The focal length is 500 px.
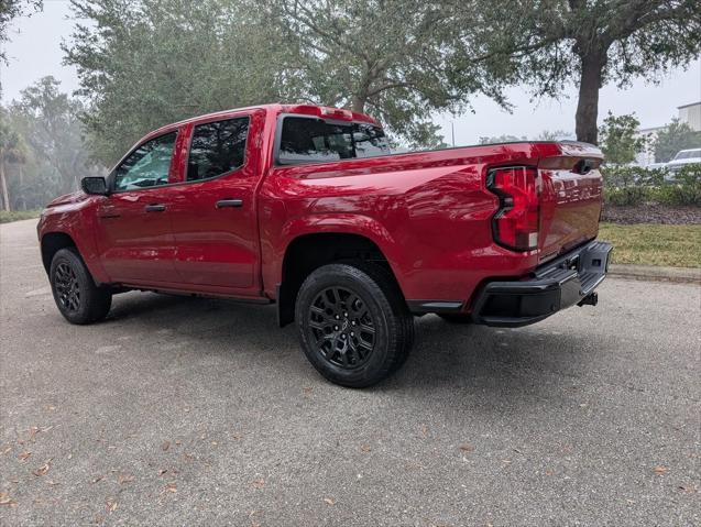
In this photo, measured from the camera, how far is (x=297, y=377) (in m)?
3.60

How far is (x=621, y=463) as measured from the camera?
2404mm

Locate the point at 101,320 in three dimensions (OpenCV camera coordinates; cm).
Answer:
(-268, 62, 540)

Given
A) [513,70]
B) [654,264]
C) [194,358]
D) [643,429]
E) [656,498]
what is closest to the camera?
[656,498]

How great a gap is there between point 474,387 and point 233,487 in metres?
1.68

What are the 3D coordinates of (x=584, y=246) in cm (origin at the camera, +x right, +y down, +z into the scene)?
(166, -12, 355)

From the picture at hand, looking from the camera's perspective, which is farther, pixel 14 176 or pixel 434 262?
pixel 14 176

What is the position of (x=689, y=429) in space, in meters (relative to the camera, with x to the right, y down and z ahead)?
(1.80, 0.88, 2.67)

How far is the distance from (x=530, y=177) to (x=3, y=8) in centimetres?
1150

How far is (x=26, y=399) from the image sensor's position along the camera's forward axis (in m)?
3.40

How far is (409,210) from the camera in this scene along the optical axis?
2.87 meters

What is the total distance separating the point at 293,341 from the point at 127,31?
1274 cm

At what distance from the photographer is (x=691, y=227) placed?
9070 mm

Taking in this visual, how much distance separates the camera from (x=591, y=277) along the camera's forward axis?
134 inches

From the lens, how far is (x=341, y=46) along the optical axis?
12508 millimetres

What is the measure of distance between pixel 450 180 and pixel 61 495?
2.45 m

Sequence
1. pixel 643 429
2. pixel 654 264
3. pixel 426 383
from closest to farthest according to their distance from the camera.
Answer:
pixel 643 429 → pixel 426 383 → pixel 654 264

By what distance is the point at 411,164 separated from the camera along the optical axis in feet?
9.42

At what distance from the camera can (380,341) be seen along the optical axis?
10.2 feet

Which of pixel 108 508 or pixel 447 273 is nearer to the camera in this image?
pixel 108 508

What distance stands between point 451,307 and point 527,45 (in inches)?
437

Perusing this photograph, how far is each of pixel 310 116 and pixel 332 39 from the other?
9.75m

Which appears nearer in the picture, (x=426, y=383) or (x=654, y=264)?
(x=426, y=383)
